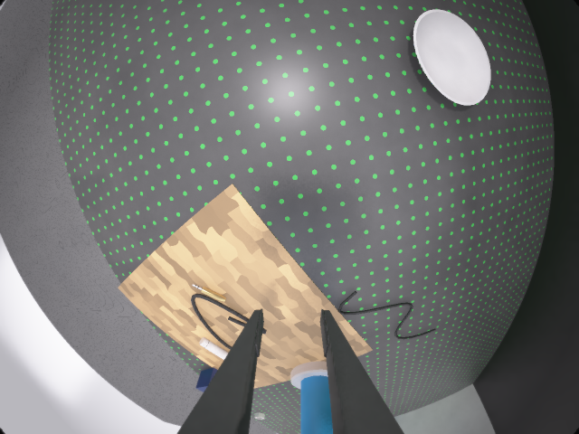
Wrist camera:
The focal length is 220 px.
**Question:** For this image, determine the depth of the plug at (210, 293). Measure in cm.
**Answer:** 25.3cm

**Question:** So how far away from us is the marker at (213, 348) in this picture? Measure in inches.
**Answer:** 11.5in

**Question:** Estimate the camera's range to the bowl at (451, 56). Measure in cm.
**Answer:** 14.6cm

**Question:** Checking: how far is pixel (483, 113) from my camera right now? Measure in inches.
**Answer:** 6.6in

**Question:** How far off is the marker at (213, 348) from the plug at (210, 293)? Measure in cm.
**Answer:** 12.0cm

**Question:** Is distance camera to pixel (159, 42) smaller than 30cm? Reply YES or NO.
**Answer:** YES

